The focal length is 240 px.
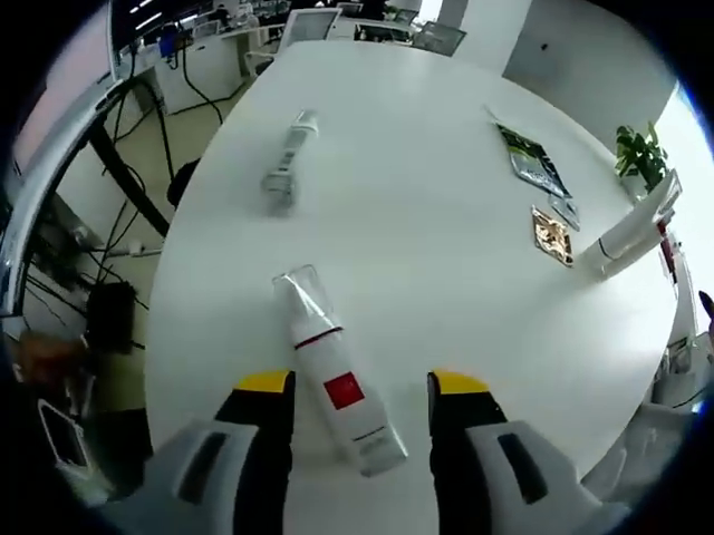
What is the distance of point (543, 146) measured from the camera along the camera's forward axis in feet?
1.030

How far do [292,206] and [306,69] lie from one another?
39.2 cm

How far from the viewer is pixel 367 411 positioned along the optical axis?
97 mm

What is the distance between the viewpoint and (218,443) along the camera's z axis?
0.048 meters

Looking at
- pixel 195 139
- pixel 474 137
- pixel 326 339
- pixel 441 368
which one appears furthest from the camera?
pixel 195 139

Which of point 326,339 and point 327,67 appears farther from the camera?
point 327,67

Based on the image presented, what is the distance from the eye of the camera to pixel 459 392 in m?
0.080

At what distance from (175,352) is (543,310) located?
30.1 centimetres

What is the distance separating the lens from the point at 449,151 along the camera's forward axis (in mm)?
240

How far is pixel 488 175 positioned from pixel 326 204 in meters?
0.189

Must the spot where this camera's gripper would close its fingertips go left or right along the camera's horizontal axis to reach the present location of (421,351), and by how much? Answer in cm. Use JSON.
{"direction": "right", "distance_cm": 4.1}

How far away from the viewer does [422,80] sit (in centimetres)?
35.8

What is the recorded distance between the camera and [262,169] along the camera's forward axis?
0.198 meters

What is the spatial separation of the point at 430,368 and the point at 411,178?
0.165 metres

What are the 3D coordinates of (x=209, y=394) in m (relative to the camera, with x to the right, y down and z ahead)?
(-0.100, 0.083, 0.114)

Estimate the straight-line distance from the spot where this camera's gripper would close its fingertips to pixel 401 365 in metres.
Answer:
0.032

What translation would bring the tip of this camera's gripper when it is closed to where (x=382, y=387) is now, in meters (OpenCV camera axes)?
(0.015, 0.023, 0.006)

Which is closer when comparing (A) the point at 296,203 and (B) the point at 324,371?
(B) the point at 324,371

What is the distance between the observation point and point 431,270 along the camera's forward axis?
0.168 metres

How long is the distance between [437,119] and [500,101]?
317mm

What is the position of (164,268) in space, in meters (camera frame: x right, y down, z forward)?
(-0.165, 0.001, 0.146)

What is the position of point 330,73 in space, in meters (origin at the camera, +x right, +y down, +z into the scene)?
(-0.059, -0.373, 0.334)

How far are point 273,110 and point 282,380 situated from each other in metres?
0.319

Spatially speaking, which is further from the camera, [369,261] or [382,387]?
[369,261]

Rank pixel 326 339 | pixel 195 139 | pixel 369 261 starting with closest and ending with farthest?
pixel 326 339 < pixel 369 261 < pixel 195 139

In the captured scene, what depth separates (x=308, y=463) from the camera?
0.104m

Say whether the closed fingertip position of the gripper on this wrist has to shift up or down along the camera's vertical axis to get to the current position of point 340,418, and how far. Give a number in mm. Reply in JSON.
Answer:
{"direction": "down", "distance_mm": 21}
